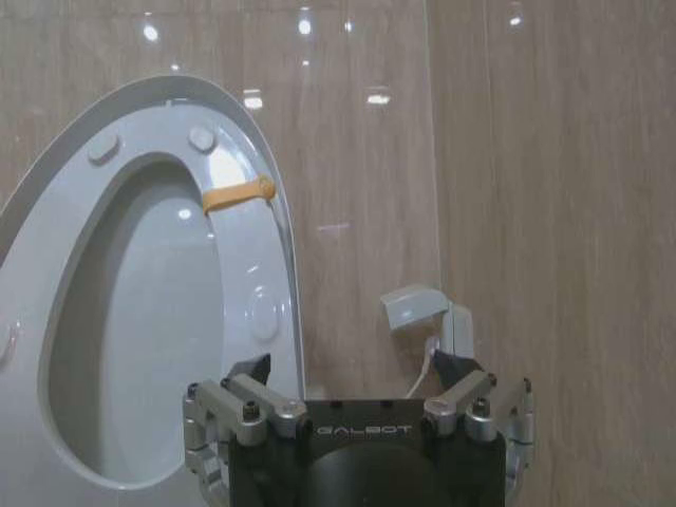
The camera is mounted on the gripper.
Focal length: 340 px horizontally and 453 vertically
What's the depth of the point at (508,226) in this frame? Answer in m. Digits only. 0.509
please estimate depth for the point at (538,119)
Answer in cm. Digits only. 42.8
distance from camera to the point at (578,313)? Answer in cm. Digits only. 37.4
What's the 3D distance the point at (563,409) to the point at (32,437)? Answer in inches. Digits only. 23.5
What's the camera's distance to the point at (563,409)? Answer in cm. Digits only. 40.4
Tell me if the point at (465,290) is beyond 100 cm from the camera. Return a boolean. false
